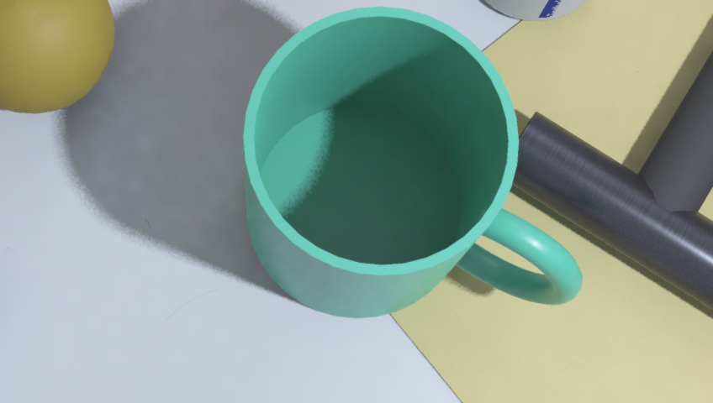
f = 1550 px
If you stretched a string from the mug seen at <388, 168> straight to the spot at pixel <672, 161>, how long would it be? ~0.100 meters.
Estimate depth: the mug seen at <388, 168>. ~0.556 meters.
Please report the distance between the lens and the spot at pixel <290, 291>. ~0.540 meters.
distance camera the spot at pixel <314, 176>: ~0.553 meters.
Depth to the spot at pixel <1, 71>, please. ~0.510 meters.
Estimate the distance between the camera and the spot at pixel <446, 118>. ~0.525 meters.
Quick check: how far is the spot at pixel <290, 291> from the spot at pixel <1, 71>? ~0.123 meters.
